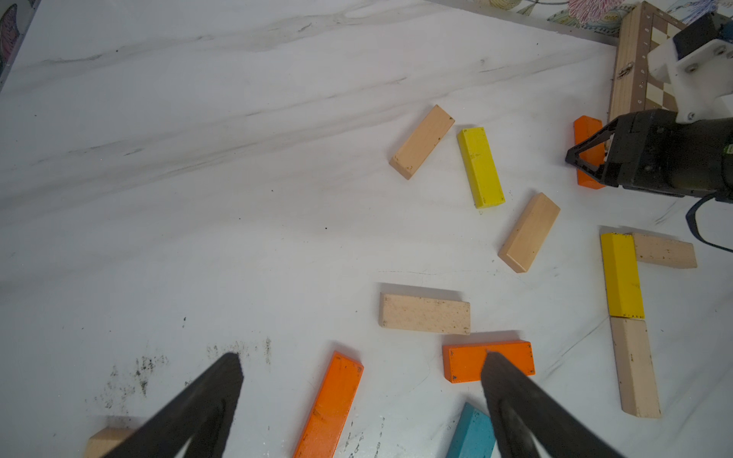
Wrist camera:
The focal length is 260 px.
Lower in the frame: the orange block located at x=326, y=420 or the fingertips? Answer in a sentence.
The orange block located at x=326, y=420 is lower in the frame.
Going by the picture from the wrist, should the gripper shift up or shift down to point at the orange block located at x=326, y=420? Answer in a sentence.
Aiming the end effector at the orange block located at x=326, y=420 requires, in the camera image, a move down.
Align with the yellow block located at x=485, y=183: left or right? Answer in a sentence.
The lateral correction needed for the yellow block located at x=485, y=183 is to the right.
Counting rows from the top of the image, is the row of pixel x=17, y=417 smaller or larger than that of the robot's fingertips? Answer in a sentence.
The row number is larger for pixel x=17, y=417.
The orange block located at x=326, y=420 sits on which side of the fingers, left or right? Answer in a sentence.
Compared with the jaws, the orange block located at x=326, y=420 is off to the left.
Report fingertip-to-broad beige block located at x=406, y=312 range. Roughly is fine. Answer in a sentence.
Measured from the fingertips, the broad beige block located at x=406, y=312 is 15 centimeters away.
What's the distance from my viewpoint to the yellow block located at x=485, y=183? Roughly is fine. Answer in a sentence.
Along the camera's viewing axis, the yellow block located at x=485, y=183 is 29 centimeters out.
